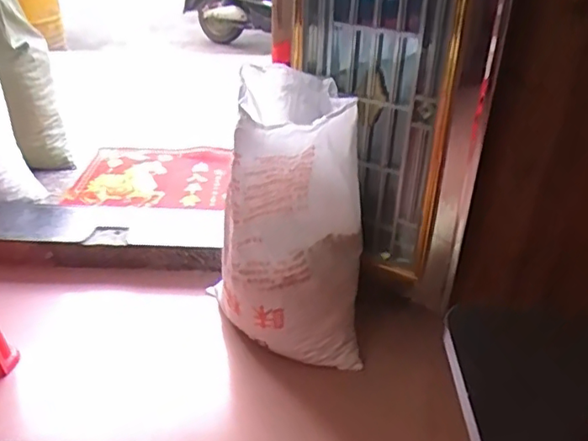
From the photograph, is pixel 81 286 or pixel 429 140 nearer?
pixel 429 140

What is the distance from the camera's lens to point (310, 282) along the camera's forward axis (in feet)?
4.20

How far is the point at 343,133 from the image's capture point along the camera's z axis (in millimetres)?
1108

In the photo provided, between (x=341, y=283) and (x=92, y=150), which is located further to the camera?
(x=92, y=150)

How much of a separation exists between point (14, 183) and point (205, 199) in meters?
0.64

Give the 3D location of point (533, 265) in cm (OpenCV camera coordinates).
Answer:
(59.9, 11.2, 144.4)

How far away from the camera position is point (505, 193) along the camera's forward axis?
1289mm

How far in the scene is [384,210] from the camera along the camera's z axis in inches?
54.45

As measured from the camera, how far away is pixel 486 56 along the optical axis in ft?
3.67

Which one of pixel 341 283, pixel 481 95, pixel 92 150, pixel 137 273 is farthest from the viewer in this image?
pixel 92 150

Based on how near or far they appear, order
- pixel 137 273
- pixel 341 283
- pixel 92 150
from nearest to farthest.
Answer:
pixel 341 283, pixel 137 273, pixel 92 150

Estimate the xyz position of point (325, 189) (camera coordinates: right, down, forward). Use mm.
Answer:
(65, -63, 1183)

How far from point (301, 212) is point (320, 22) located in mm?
434

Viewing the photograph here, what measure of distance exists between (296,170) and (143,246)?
0.69 m

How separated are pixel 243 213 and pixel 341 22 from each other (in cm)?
47.2

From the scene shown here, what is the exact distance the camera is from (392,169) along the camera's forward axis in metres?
1.34

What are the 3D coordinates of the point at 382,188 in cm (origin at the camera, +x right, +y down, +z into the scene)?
(20.9, -7.5, 136.6)

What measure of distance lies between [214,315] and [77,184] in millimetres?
727

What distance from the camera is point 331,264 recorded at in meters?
1.29

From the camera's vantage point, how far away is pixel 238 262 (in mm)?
1242

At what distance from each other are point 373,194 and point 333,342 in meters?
0.36

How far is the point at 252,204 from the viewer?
116.4 centimetres
